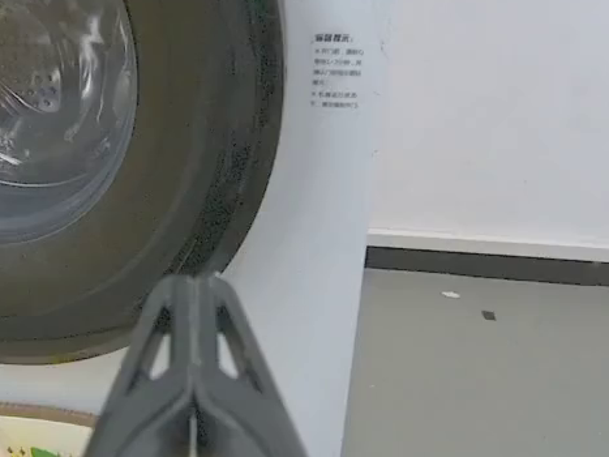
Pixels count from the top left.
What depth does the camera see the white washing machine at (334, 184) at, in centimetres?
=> About 44.9 centimetres from the camera.
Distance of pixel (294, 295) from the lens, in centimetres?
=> Somewhere near 49.6 centimetres.
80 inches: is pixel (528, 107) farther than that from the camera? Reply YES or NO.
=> NO.
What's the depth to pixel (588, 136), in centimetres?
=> Looks like 96.2 centimetres.
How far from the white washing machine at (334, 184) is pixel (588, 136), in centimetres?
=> Straight line: 63.5 centimetres.
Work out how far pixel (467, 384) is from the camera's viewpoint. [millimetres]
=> About 865 millimetres from the camera.
